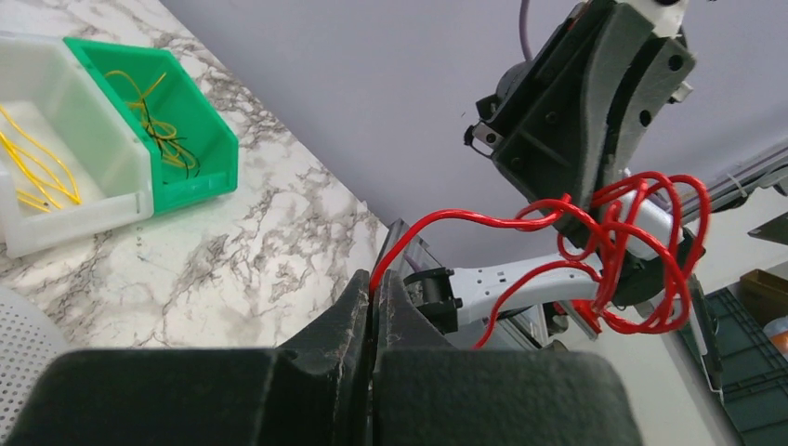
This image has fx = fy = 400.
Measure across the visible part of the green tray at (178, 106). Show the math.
Physical span ≈ 18.5 cm
Edge pixels: (127, 46), (207, 198)
Apparent span = sqrt((207 - 127)^2 + (198 - 46)^2) = 172 px
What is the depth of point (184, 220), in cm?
46.6
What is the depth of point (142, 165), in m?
0.383
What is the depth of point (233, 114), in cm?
64.3
